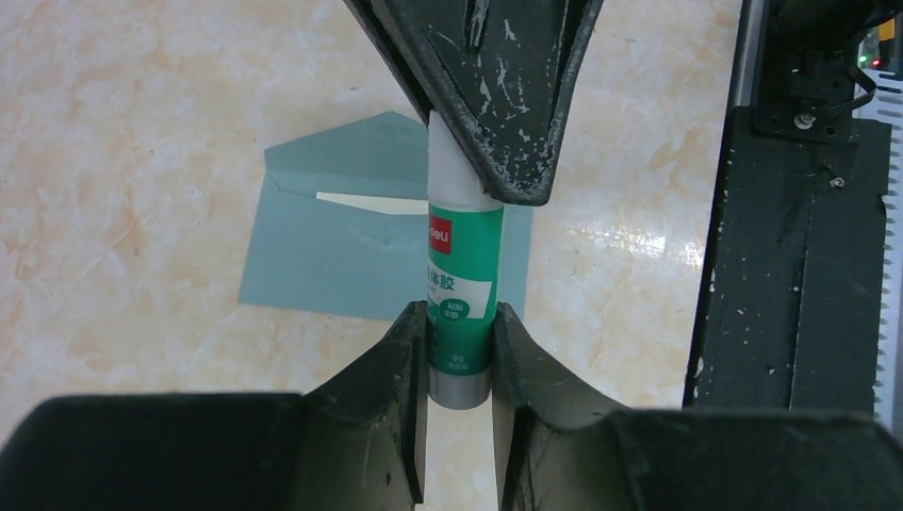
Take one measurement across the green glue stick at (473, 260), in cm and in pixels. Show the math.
Actual span: about 1.8 cm
Endpoints: (428, 260), (498, 261)
Apparent span = sqrt((498 - 428)^2 + (261 - 260)^2) = 70 px
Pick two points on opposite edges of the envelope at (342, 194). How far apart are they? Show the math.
Actual span: about 15.7 cm
Endpoints: (330, 313), (350, 123)
Apparent span = sqrt((350 - 330)^2 + (313 - 123)^2) = 191 px
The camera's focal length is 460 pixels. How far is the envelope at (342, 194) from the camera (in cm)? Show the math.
Distance = focal length * actual span / apparent span = 460 * 15.7 / 191 = 37.8 cm
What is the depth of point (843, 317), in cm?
32.3
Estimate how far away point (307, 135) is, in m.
0.382
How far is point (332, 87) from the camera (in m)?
0.391
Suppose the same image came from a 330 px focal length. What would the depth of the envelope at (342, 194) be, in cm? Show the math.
Distance = focal length * actual span / apparent span = 330 * 15.7 / 191 = 27.1 cm
